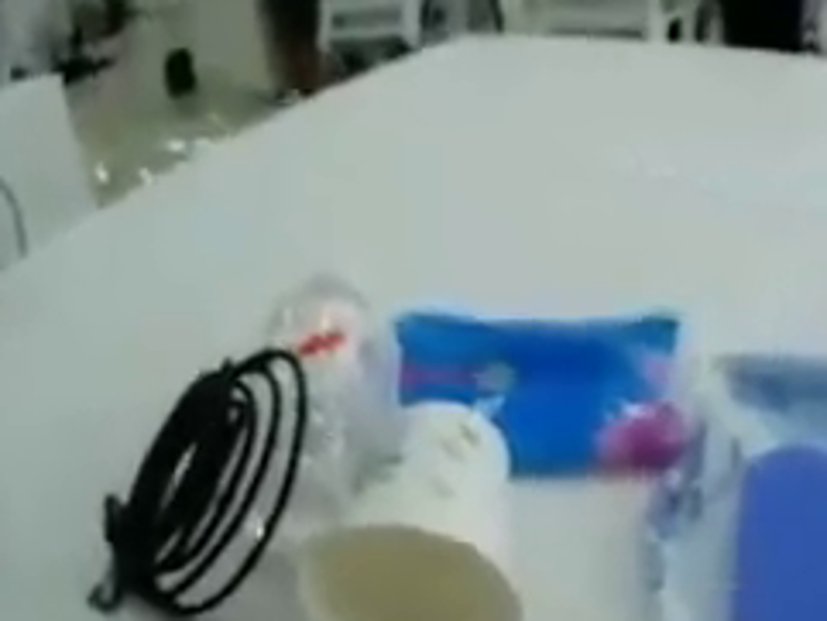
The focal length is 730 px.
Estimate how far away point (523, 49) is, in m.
1.056
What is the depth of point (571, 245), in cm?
47.8
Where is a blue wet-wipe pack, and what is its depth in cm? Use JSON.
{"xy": [814, 530], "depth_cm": 24.6}
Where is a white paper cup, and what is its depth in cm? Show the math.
Pixel: (403, 584)
Edges: (304, 550), (506, 532)
Size in pixels = sqrt((506 - 304)^2 + (550 - 532)^2) = 203 px
Actual size ≈ 6.0 cm
Distance from the camera = focal length * actual size / size in pixels = 730 * 6.0 / 203 = 21.6 cm
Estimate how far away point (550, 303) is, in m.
0.419
